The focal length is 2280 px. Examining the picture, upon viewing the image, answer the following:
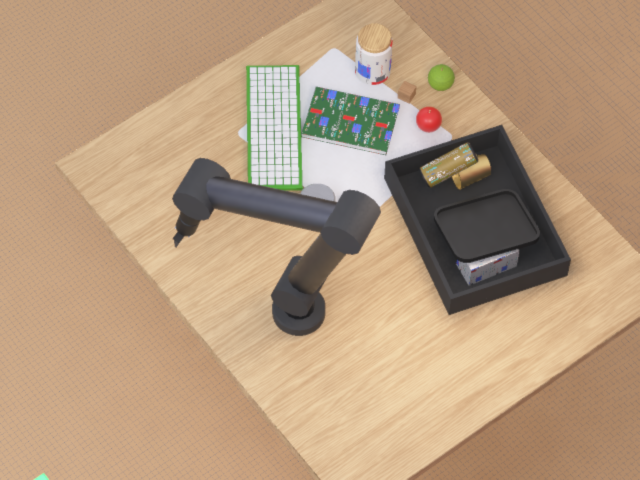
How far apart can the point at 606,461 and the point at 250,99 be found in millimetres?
1297

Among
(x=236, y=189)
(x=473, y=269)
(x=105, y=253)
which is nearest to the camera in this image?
(x=236, y=189)

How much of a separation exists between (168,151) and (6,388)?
84.2cm

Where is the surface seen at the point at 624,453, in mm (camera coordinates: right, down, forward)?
(774, 543, 5810)

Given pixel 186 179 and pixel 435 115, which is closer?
pixel 186 179

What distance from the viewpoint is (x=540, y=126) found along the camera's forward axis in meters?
6.327

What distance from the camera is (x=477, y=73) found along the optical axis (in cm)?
641.7

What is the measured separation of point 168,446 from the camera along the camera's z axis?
5801 millimetres

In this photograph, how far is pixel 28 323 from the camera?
5979 mm

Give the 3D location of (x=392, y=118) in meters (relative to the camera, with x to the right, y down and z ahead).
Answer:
(0.175, -0.294, 5.520)

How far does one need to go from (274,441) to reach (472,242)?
0.883 meters

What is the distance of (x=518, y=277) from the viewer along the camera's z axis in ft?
17.156

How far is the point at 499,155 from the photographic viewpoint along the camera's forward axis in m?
5.485

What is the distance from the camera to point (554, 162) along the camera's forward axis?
246.68 inches

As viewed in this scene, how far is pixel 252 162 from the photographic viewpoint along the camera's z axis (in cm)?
544.7

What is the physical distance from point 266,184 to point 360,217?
68.2 cm

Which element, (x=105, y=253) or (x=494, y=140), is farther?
(x=105, y=253)
